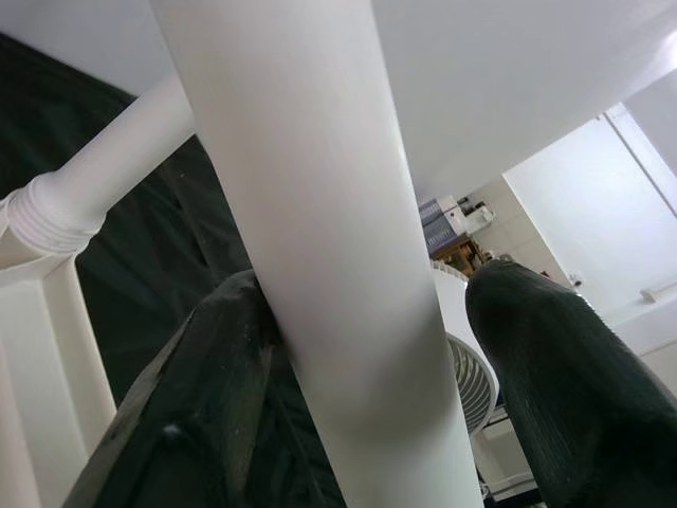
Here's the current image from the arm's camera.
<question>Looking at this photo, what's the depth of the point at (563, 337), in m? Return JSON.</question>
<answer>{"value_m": 0.065}</answer>
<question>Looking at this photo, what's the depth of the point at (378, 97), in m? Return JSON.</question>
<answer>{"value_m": 0.072}</answer>
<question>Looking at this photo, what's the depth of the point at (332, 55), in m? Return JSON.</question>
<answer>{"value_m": 0.067}</answer>
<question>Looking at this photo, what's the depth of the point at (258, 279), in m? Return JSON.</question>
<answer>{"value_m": 0.084}</answer>
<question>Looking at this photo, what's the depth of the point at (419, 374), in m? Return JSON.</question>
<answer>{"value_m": 0.083}</answer>
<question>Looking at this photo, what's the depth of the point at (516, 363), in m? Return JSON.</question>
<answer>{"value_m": 0.074}</answer>
